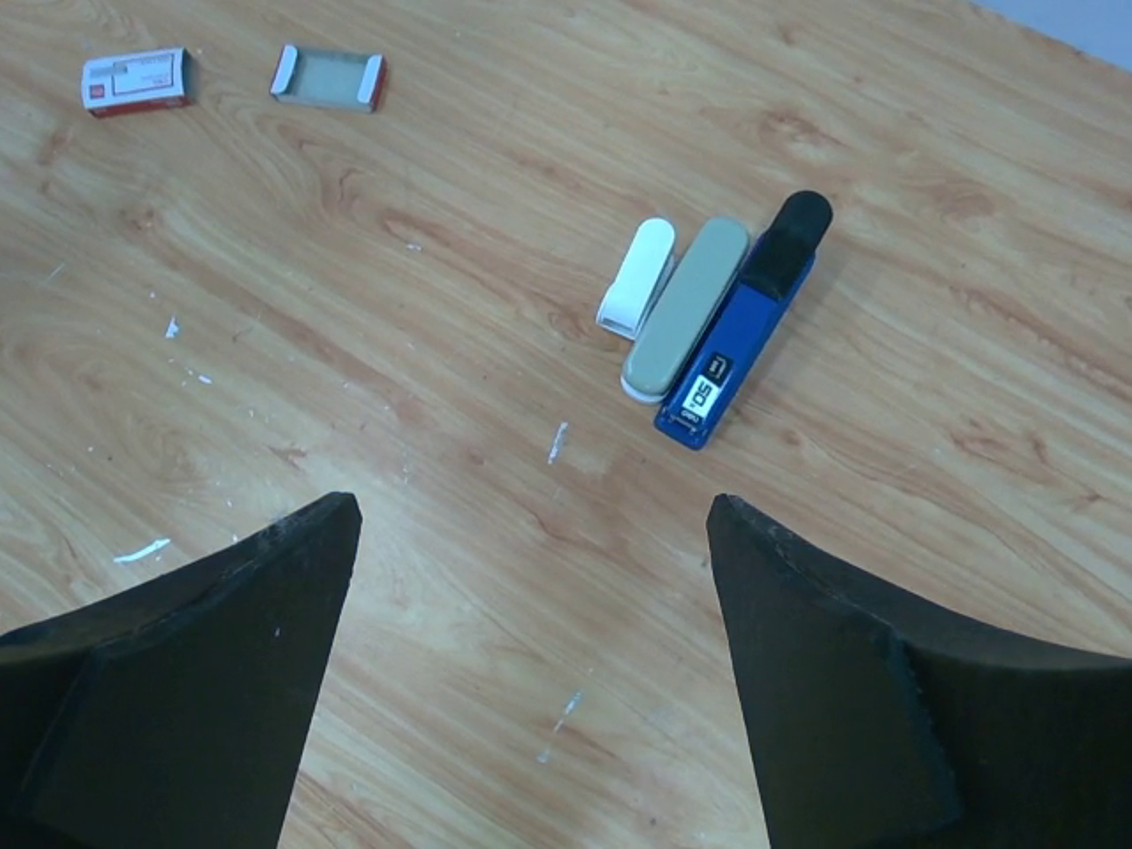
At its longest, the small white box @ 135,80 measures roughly 70 mm.
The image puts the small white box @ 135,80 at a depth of 459 mm.
